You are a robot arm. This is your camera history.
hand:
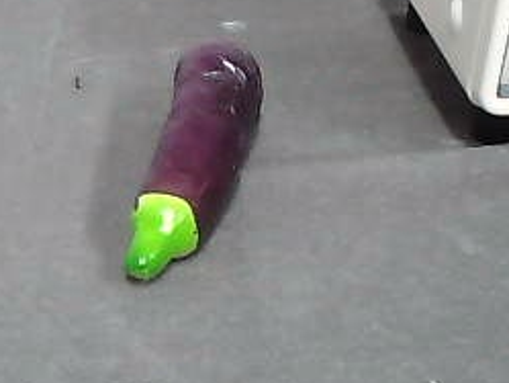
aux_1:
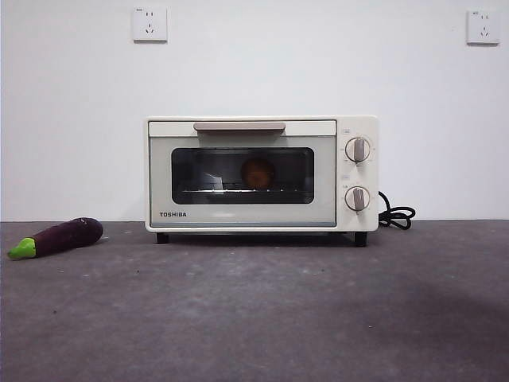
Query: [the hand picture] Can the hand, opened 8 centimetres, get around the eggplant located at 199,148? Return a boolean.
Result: True
